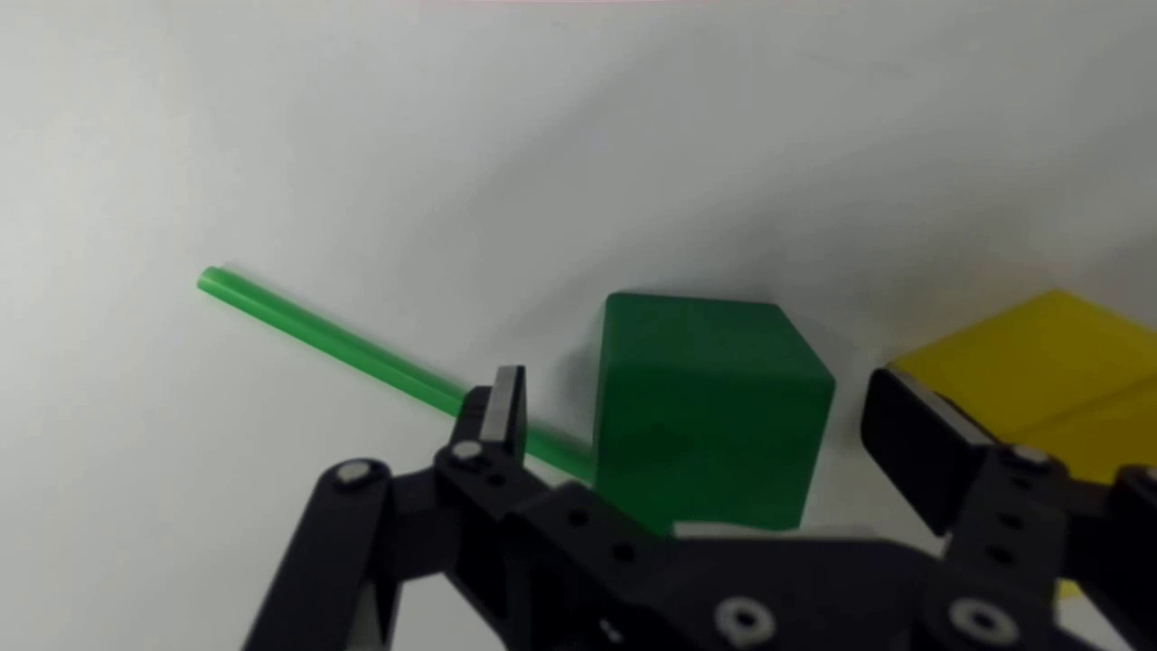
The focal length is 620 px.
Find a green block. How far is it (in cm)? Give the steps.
Position in the image: (714, 406)
Edge pixels: (596, 406), (825, 425)
Size in the image = √((825 − 596)² + (425 − 406)²) = 230 px
Physical size ≈ 5.4 cm
Distance from the camera = focal length × physical size / size in the image = 620 × 5.4 / 230 = 14.6 cm
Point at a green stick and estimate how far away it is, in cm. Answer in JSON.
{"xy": [333, 349], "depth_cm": 18.6}
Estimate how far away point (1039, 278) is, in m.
0.169
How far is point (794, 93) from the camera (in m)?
0.155
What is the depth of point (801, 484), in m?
0.152
